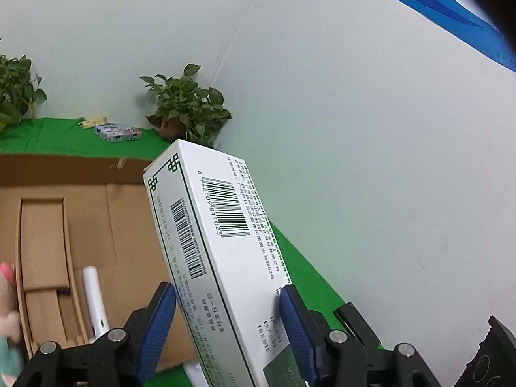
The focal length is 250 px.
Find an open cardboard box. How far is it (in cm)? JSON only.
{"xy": [130, 196], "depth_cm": 45.3}
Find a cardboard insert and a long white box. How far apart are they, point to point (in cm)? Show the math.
Cardboard insert: pixel (43, 243), depth ≈ 27.1 cm
Long white box: pixel (221, 259), depth ≈ 10.7 cm
Gap across the image ≈ 24.9 cm
Depth gap = 27.1 − 10.7 = 16.4 cm
Distance = √(gap across the image² + depth gap²) = √(24.9² + 16.4²) = 29.8 cm
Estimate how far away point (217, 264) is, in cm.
10.5
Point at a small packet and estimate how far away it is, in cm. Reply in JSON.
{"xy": [118, 133], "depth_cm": 93.5}
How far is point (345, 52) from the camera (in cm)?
59.2
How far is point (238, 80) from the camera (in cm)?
101.6
